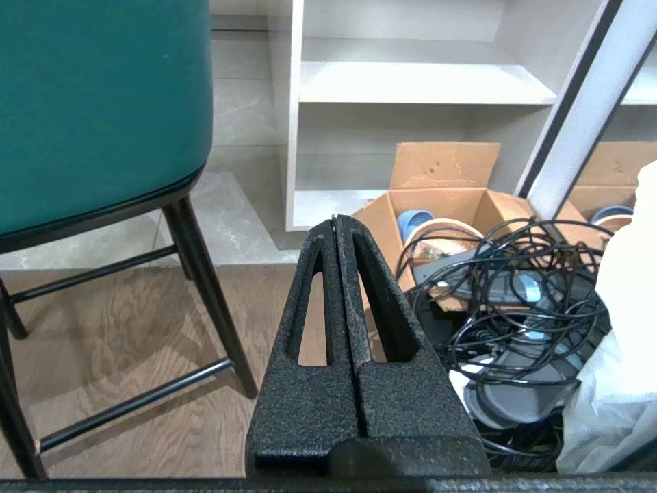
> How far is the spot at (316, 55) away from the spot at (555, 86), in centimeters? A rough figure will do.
~53 centimeters
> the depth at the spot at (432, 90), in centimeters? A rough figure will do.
~95 centimeters
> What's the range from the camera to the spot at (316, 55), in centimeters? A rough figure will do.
~104 centimeters
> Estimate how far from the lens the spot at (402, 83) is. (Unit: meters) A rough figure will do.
~0.96 meters
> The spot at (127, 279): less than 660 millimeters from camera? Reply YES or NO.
NO
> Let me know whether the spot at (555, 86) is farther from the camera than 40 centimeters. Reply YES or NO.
YES
